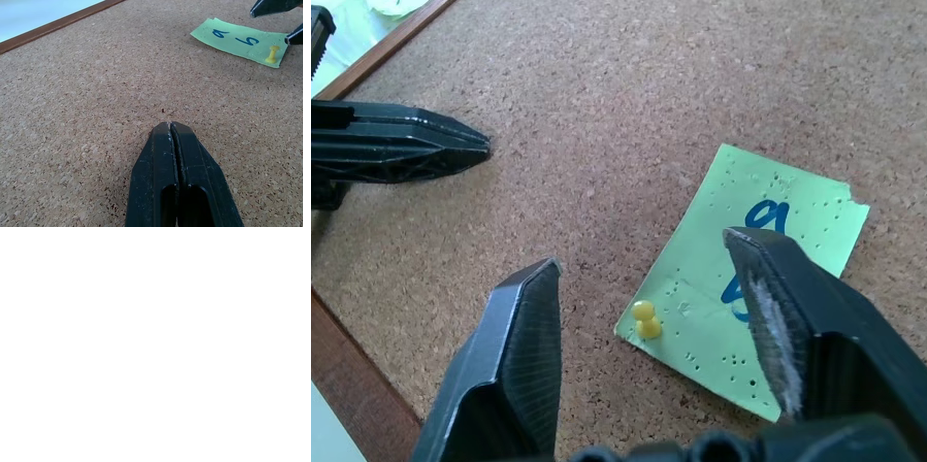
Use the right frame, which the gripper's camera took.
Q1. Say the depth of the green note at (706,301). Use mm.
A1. 130mm.

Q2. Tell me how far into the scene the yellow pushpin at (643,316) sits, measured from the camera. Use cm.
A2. 12.2cm.

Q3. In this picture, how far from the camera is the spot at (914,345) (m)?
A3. 0.112m.

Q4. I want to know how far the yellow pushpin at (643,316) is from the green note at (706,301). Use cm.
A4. 2.2cm.

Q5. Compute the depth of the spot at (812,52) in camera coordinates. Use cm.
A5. 17.5cm.

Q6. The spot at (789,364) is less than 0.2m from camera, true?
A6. Yes.

